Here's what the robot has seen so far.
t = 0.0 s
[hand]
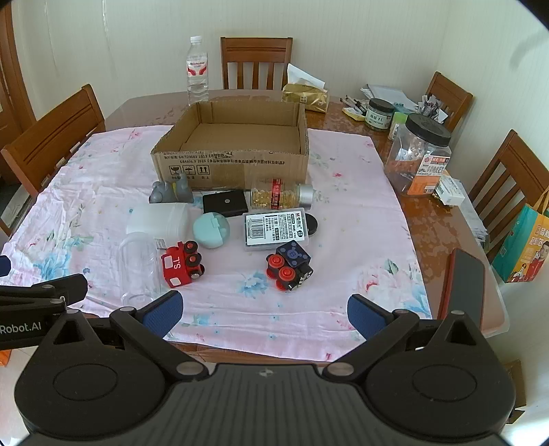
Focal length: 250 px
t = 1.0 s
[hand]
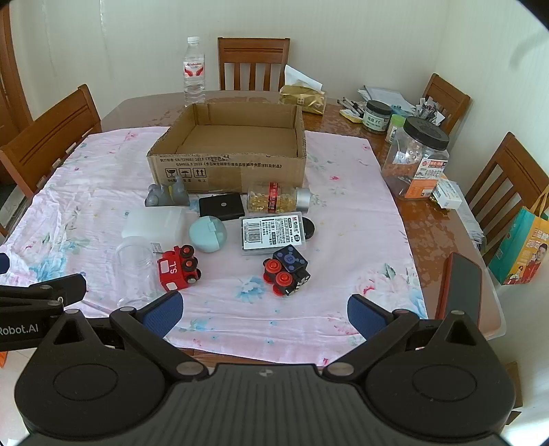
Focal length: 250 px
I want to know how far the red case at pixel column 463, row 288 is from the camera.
It's 30 cm away.
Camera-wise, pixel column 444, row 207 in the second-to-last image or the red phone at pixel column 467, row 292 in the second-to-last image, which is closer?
Looks like the red phone at pixel column 467, row 292 in the second-to-last image.
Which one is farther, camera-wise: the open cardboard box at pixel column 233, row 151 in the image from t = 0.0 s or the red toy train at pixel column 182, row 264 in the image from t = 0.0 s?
The open cardboard box is the farther one.
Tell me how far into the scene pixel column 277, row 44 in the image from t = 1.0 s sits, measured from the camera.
Approximately 108 cm.
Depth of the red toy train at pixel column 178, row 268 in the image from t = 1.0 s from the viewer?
It's 29 cm away.
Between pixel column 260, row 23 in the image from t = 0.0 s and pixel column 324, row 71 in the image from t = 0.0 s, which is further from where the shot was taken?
Pixel column 324, row 71 in the image from t = 0.0 s is further.
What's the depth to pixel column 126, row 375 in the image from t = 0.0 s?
That's 5 cm.
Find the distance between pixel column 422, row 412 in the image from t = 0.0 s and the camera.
Pixel column 422, row 412 in the image from t = 0.0 s sits about 4 cm away.
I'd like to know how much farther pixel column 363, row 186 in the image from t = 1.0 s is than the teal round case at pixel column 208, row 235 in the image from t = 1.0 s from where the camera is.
That's about 12 cm.
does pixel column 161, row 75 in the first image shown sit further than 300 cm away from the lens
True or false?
False
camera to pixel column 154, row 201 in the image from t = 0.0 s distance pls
The camera is 37 cm from pixel column 154, row 201 in the image from t = 0.0 s.
